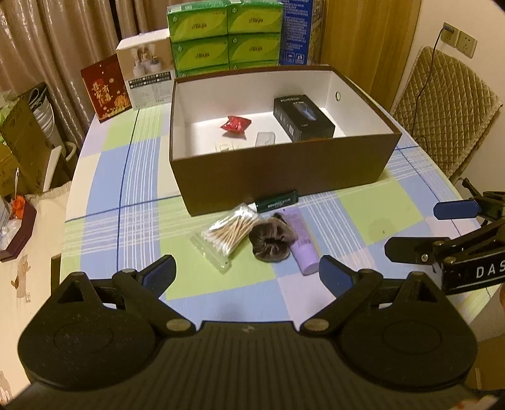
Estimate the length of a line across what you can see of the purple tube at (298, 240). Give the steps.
Physical span ≈ 2.9 cm
Opposite edges: (290, 244), (310, 235)
Apparent span = √((310 - 290)² + (244 - 235)²) = 22 px
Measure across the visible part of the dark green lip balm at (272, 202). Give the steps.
Physical span ≈ 6.9 cm
Opposite edges: (255, 207), (298, 196)
Apparent span = √((298 - 255)² + (207 - 196)²) = 44 px
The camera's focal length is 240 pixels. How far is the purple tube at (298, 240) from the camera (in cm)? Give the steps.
Distance = focal length · physical span / apparent span = 240 · 2.9 / 22 = 31.6 cm
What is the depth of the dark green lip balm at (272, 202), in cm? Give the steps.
Distance = focal length · physical span / apparent span = 240 · 6.9 / 44 = 37.6 cm
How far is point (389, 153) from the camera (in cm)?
32.7
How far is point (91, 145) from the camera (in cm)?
45.8
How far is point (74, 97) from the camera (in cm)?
109.6
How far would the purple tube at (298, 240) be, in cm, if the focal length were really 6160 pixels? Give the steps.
Distance = focal length · physical span / apparent span = 6160 · 2.9 / 22 = 812.0 cm
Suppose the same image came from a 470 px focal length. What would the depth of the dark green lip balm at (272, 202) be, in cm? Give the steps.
Distance = focal length · physical span / apparent span = 470 · 6.9 / 44 = 73.7 cm
